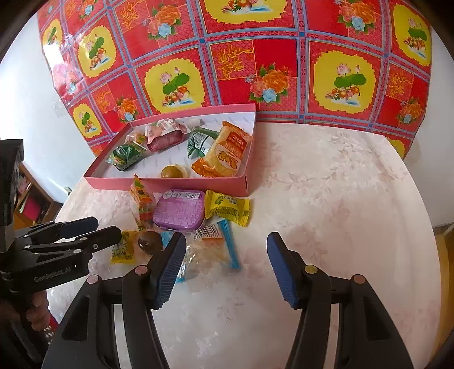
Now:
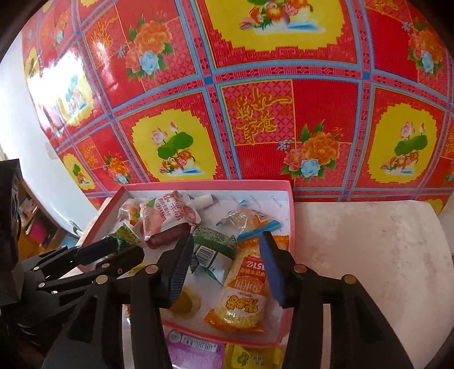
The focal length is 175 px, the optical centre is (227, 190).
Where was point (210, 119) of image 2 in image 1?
[202, 63]
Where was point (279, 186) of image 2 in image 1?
[248, 108]
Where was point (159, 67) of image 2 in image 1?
[171, 32]
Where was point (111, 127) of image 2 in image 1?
[128, 73]
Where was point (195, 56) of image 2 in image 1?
[195, 27]
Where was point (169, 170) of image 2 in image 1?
[170, 103]
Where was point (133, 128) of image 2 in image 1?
[147, 73]
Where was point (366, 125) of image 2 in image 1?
[305, 64]
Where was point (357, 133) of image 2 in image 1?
[300, 70]
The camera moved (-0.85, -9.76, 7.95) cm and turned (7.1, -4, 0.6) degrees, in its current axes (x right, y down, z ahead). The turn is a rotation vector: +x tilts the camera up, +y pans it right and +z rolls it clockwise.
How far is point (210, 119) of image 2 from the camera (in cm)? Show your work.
Match in image 1: (202, 63)
Lens distortion: too large to triangulate
Depth by eye ≈ 16.5 cm
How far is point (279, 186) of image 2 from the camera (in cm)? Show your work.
Match in image 1: (248, 108)
Lens distortion: too large to triangulate
Depth by eye ≈ 19.8 cm
